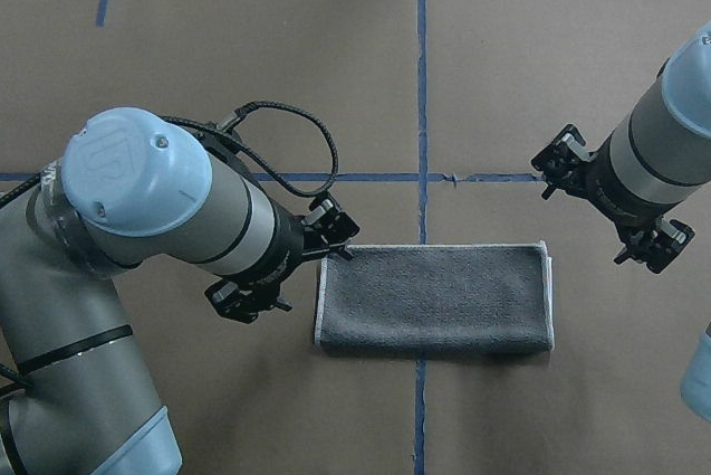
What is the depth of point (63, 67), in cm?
94.3
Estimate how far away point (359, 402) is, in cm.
80.6
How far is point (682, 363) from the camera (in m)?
0.82
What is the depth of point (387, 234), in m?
0.87
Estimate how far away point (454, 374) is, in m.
0.82
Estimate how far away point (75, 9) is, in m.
0.97
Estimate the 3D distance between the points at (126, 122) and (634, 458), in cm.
57.4
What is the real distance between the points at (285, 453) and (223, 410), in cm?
7.8
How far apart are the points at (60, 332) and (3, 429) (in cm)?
7.0
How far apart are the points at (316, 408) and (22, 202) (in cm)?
38.4
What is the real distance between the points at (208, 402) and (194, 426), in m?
0.03
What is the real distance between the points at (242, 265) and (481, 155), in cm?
39.6
